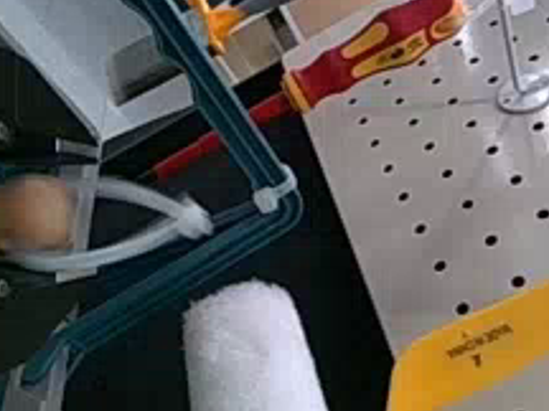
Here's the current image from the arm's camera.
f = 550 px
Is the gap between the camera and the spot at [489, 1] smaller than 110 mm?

nope

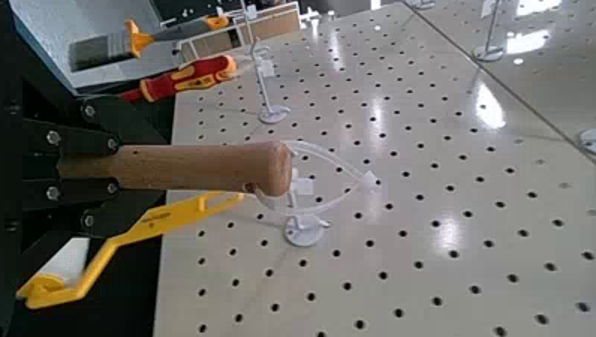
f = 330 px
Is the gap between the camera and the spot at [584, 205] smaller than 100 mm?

nope

